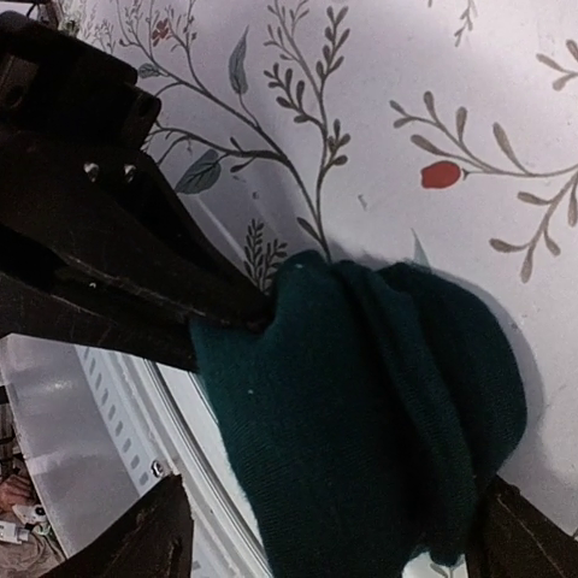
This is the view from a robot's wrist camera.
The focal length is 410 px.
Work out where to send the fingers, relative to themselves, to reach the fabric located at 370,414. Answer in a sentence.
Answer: The hand-frame displacement from the fingertips to the fabric located at 370,414 is 0.9 cm to the right, 2.8 cm up and 0.0 cm forward.
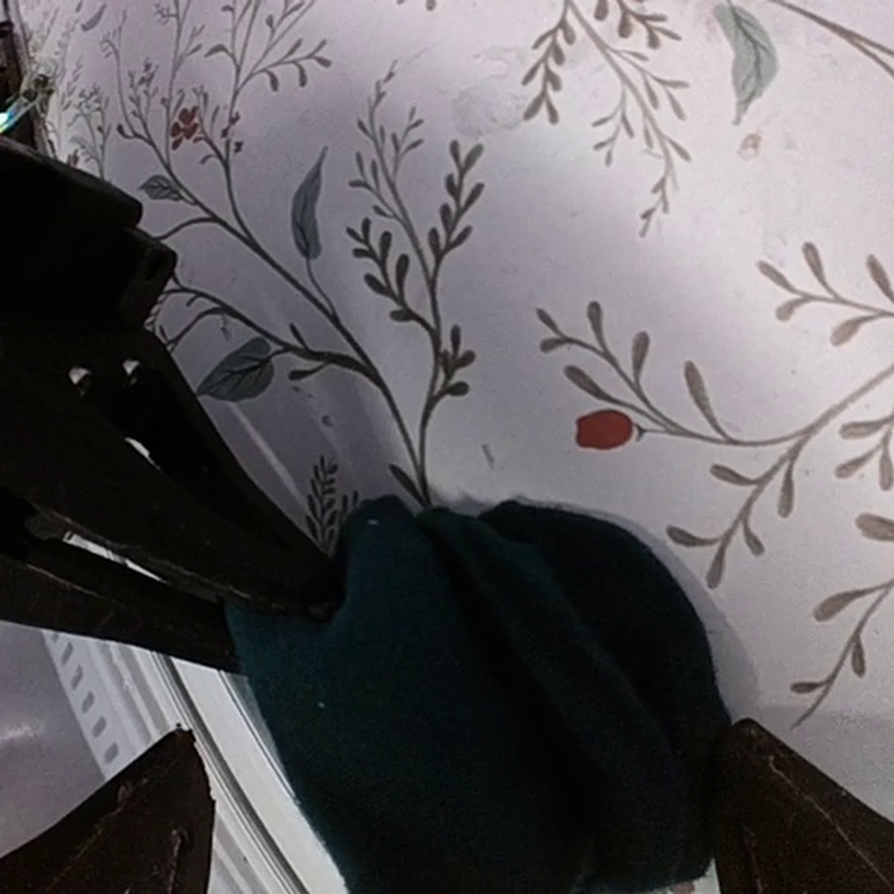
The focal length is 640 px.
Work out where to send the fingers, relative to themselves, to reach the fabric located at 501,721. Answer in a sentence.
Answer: The hand-frame displacement from the fingertips to the fabric located at 501,721 is 0.6 cm to the right, 0.9 cm up and 0.2 cm forward.
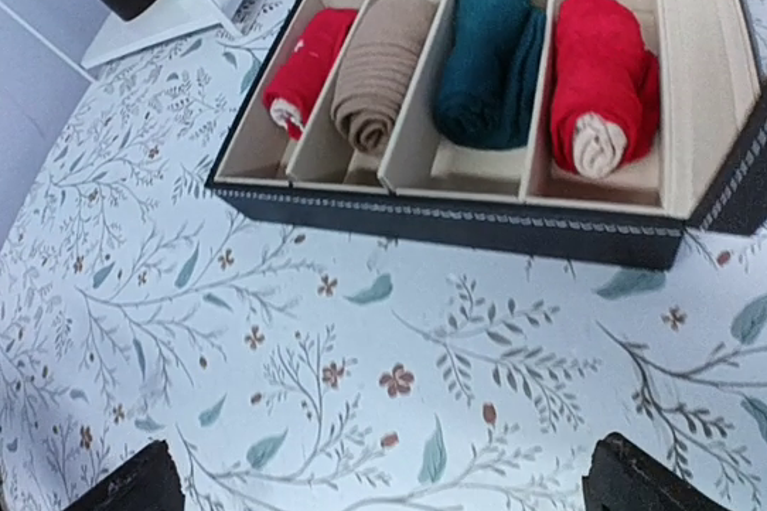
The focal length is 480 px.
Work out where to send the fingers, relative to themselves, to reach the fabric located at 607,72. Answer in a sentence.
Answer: The hand-frame displacement from the fingertips to the fabric located at 607,72 is 9.8 cm to the right, 6.7 cm up and 13.2 cm forward.
